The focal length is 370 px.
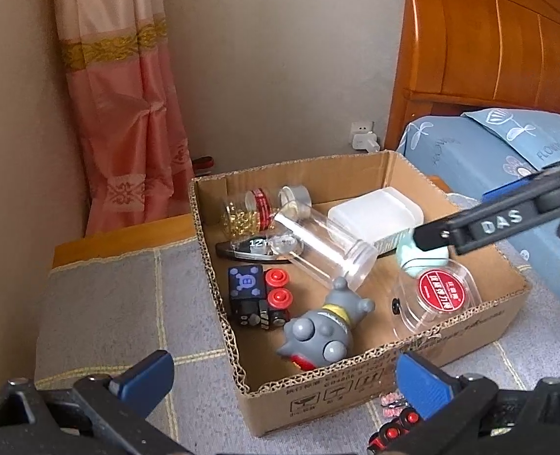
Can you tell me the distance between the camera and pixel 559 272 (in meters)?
0.56

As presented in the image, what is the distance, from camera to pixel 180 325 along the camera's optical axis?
1.022 ft

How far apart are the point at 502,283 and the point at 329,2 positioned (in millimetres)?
971

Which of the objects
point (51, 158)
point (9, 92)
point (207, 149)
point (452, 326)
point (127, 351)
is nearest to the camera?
point (452, 326)

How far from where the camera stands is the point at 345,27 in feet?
3.25

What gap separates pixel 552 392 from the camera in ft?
0.23

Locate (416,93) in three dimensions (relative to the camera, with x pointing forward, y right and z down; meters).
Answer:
(0.983, 0.398, -0.405)

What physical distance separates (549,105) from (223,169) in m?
1.30

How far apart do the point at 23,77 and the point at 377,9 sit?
0.98 meters

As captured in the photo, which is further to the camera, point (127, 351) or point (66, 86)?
point (66, 86)

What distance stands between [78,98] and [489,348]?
78.8 centimetres

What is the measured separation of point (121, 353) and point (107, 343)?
0.063ft

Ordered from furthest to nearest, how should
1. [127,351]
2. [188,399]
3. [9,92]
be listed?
[9,92], [127,351], [188,399]

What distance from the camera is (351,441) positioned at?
0.762 ft

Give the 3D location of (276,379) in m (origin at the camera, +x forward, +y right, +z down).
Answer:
(0.258, -0.003, 0.113)

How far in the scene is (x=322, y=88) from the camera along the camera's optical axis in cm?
110.7

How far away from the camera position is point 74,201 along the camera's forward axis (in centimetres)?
67.4

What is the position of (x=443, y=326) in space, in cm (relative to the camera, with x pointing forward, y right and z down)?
(22.1, 11.0, 6.4)

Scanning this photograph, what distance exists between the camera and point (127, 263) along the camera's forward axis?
0.37 meters

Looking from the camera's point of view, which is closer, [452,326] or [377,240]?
[452,326]

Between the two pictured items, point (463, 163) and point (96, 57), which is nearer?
point (96, 57)

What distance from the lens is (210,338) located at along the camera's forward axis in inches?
12.02

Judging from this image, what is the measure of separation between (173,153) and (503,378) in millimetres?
817
